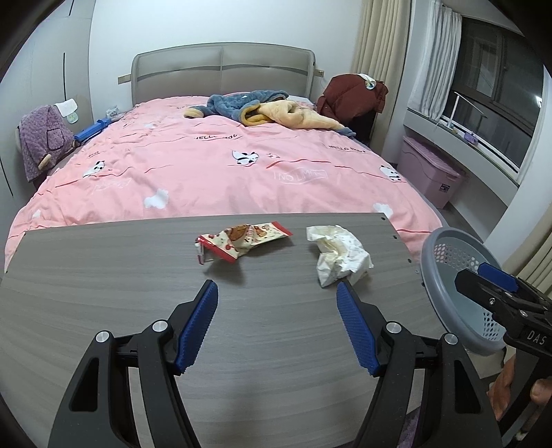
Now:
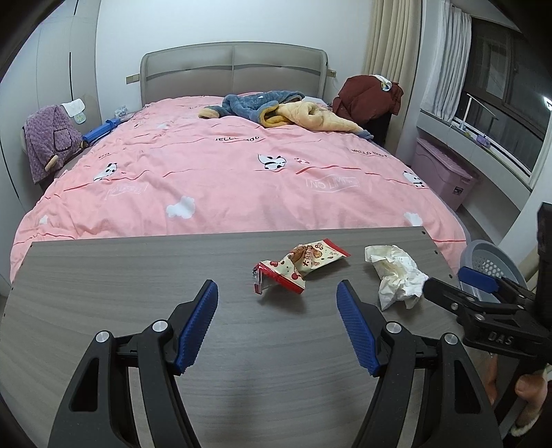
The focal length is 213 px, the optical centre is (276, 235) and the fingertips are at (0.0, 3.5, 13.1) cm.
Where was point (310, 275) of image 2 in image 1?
[252, 252]
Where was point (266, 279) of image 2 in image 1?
[209, 252]
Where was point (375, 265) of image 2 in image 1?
[318, 244]
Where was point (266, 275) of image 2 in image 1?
[207, 248]
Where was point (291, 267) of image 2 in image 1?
[225, 240]
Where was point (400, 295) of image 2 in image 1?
[338, 271]
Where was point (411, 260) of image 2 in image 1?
[355, 239]
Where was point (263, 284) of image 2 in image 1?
[206, 256]
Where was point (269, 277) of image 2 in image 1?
[210, 250]
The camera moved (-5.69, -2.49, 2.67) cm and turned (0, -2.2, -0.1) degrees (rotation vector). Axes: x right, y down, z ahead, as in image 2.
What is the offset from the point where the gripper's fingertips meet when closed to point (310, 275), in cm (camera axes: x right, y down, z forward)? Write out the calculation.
Match in image 1: (252, 252)
Lens distortion: small
With the camera's turn undone = (252, 252) rotated by (0, 2.2, 0.1) degrees = (260, 252)
Parallax in x = 260 − 310 = -50 px
Pixels from centre = 260 − 276 = -16 px
Depth = (focal length × move right − pixels from centre × move ahead) ÷ parallax = (213 × (-5.69) − (-16) × 2.67) ÷ (-50) = (-1211.97 − (-42.72)) ÷ (-50) = -1169.25 ÷ (-50) = 23.4 cm
Right of the camera = (x − centre x) × depth ÷ focal length = (310 − 276) × 23.4 ÷ 213 = 3.7 cm
Down from the camera = (y − centre y) × depth ÷ focal length = (275 − 235) × 23.4 ÷ 213 = 4.4 cm
Offset = (right, down, depth) − fingertips = (3.7, 4.4, 23.4) − (0.0, 3.5, 13.1) = (3.7, 0.9, 10.3) cm
Would closing now pinch that exact spot? no
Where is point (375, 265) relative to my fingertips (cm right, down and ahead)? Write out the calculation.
Match in image 1: (318, 244)
Lens distortion: too large to triangulate
Depth ≈ 23.4 cm
Right of the camera ≈ 11.9 cm
Down from the camera ≈ 3.6 cm
Offset = (right, down, depth) − fingertips = (11.9, 3.6, 23.4) − (0.0, 3.5, 13.1) = (11.9, 0.1, 10.3) cm
Would closing now pinch that exact spot? no
